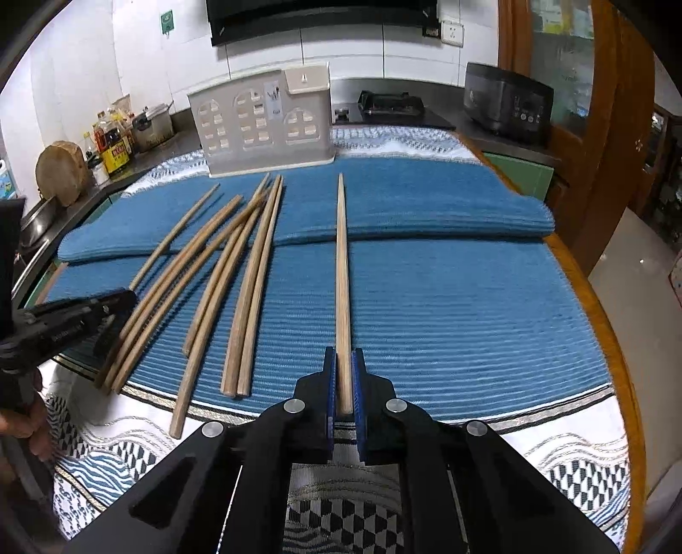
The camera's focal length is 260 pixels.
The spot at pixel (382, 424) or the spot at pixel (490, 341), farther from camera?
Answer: the spot at pixel (490, 341)
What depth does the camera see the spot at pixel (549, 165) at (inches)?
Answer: 21.3 inches
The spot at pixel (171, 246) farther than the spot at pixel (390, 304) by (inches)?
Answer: 2.1 inches
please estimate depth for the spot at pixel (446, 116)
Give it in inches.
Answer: 27.9 inches
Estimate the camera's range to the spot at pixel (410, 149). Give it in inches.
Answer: 13.8 inches
